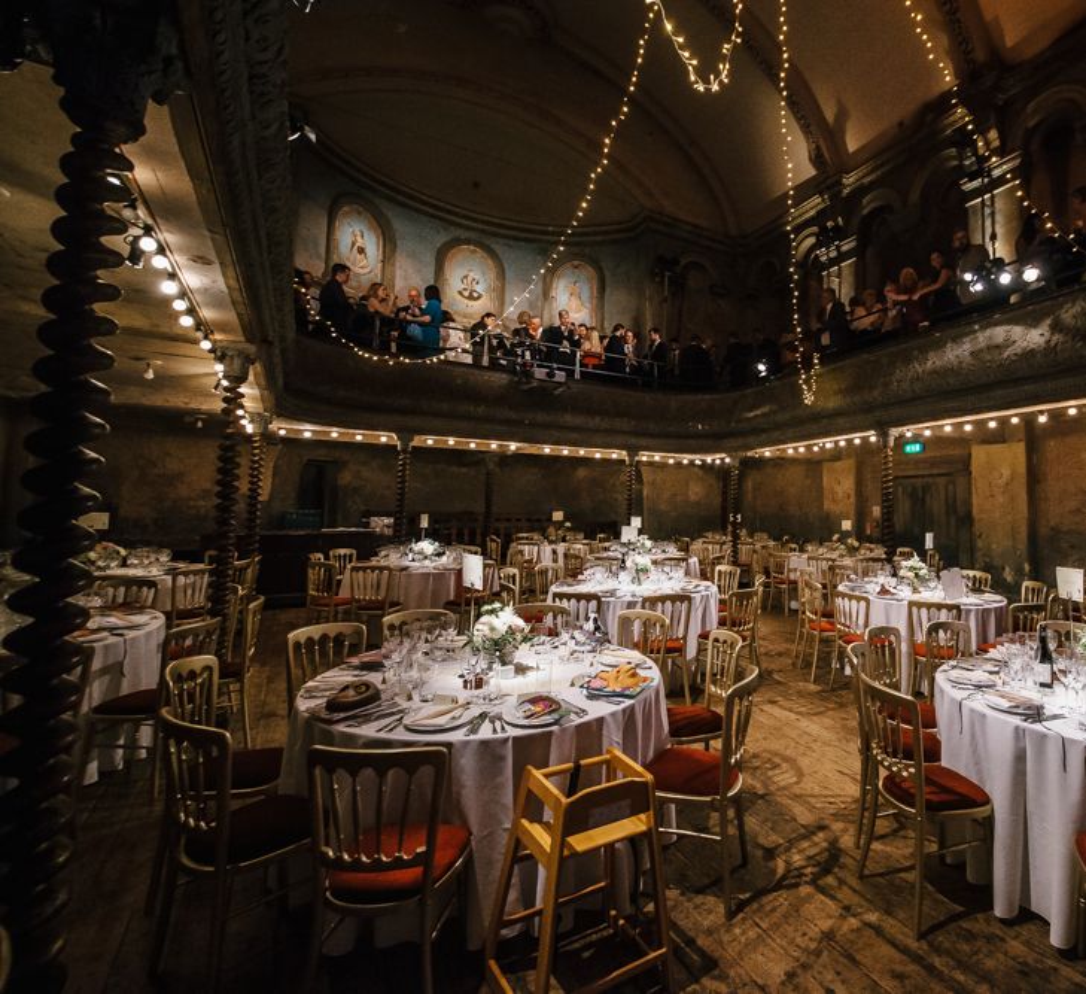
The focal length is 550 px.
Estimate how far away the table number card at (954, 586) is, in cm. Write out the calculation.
Edges: (953, 568), (953, 600)
Real size ≈ 29.9 cm
Size in the image = 600 - 568 = 32 px
Distance from the camera = focal length · real size / size in the image = 550 · 29.9 / 32 = 513.9 cm
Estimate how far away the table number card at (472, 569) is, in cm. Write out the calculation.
Edges: (472, 553), (471, 590)
Real size ≈ 30.1 cm
Size in the image = √((472 - 471)² + (590 - 553)²) = 37 px
Distance from the camera = focal length · real size / size in the image = 550 · 30.1 / 37 = 447.4 cm
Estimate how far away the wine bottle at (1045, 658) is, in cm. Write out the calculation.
Edges: (1045, 629), (1045, 688)
Real size ≈ 31.7 cm
Size in the image = 688 - 629 = 59 px
Distance from the camera = focal length · real size / size in the image = 550 · 31.7 / 59 = 295.5 cm
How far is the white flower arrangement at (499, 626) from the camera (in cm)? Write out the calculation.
Edges: (471, 629), (528, 629)
Real size ≈ 30.6 cm
Size in the image = 528 - 471 = 57 px
Distance from the camera = focal length · real size / size in the image = 550 · 30.6 / 57 = 295.3 cm
